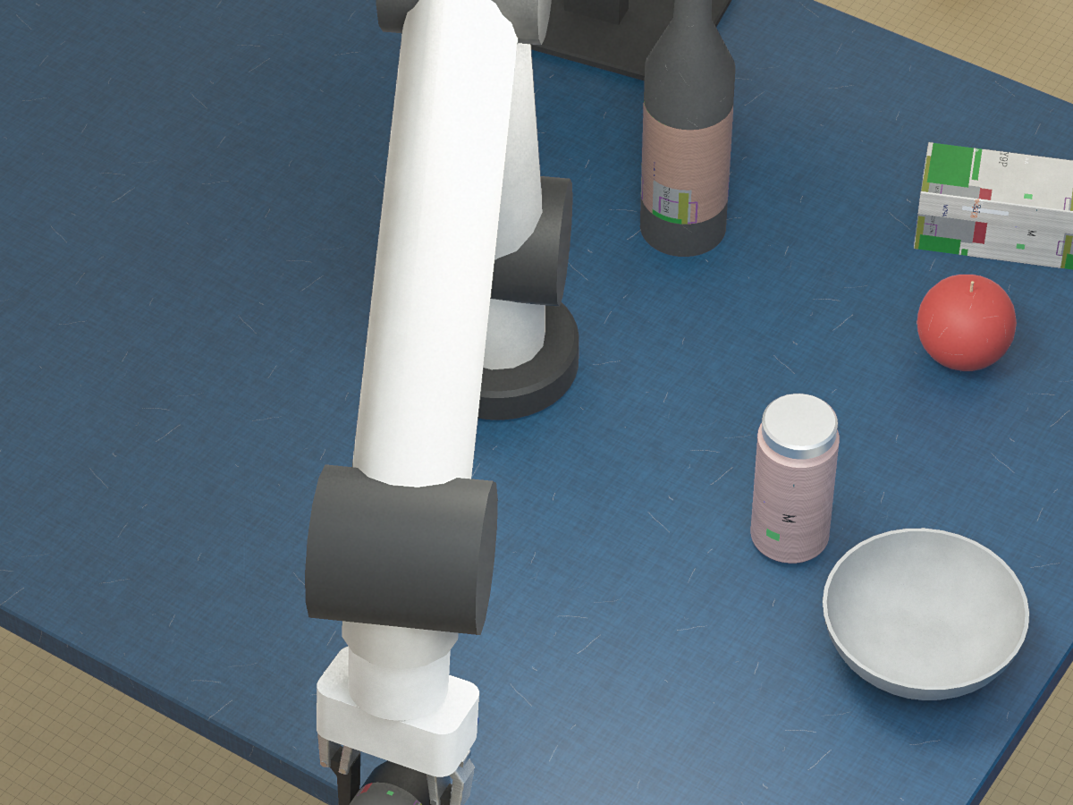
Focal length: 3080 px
**Estimate how far from the lens the bowl at (925, 613) is.
[A] 6.10 metres
[B] 3.84 metres
[C] 1.52 metres
[D] 2.42 metres**
[D] 2.42 metres

**Estimate how far from the lens the jar at (794, 478) is.
[A] 1.23 metres
[B] 4.57 metres
[C] 8.80 metres
[D] 2.37 metres**
[D] 2.37 metres

**Estimate how far from the lens point (10, 591) is.
[A] 2.44 metres
[B] 3.49 metres**
[A] 2.44 metres

**Estimate how far from the lens point (416, 131) is.
[A] 2.08 metres
[B] 1.27 metres
[C] 3.40 metres
[D] 0.78 metres**
[A] 2.08 metres

**Estimate how far from the lens point (713, 344) is.
[A] 5.54 metres
[B] 1.24 metres
[C] 2.62 metres**
[C] 2.62 metres

